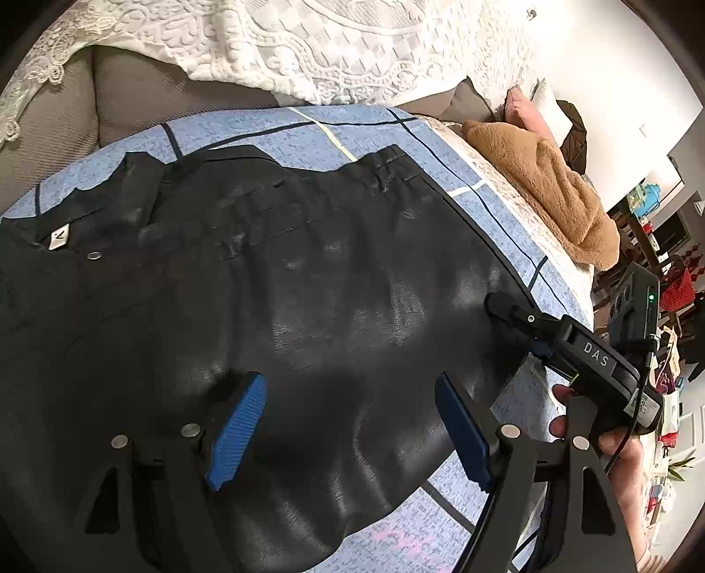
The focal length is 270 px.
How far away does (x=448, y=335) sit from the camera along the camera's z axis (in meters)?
0.18

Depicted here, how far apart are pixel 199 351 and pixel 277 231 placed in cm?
9.4

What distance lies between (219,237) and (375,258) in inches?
4.20

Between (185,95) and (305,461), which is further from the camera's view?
(185,95)

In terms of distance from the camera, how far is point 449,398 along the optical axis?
9.4cm

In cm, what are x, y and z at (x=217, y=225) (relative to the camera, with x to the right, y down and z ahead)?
(-9.0, -5.1, 16.6)

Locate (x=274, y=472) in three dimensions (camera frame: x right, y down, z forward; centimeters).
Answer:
(-3.8, 8.7, 11.4)

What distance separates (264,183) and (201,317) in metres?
0.11

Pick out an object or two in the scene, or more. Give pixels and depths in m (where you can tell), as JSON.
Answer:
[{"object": "blue checked sheet", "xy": [353, 128], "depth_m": 0.294}, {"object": "brown fleece blanket", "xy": [551, 185], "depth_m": 0.449}, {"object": "white lace bedspread", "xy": [308, 49]}]

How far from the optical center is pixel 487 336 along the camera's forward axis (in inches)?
7.39

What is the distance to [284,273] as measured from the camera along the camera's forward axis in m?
0.16

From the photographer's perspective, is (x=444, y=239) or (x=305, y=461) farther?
(x=444, y=239)

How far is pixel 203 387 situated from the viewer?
12.1 centimetres

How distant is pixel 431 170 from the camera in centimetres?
31.3

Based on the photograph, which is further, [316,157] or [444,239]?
[316,157]

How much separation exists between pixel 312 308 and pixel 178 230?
110 mm

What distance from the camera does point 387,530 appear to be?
0.12 m

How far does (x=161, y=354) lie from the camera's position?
0.12 meters
